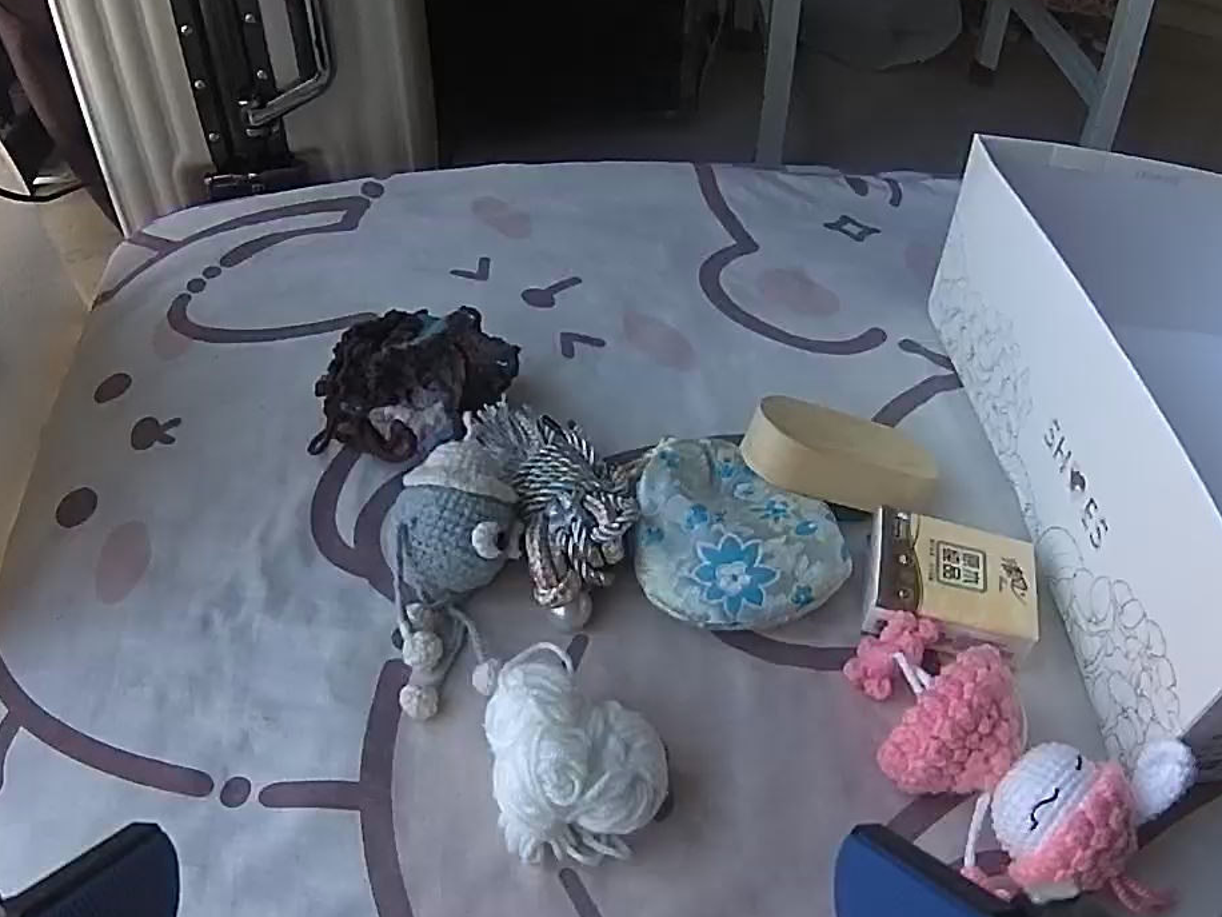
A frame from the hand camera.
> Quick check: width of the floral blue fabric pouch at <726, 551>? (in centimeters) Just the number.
8.5
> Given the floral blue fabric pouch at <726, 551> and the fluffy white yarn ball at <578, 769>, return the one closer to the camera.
fluffy white yarn ball
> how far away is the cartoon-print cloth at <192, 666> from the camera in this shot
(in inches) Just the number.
15.9
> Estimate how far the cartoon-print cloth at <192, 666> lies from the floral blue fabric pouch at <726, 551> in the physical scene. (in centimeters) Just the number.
22.3
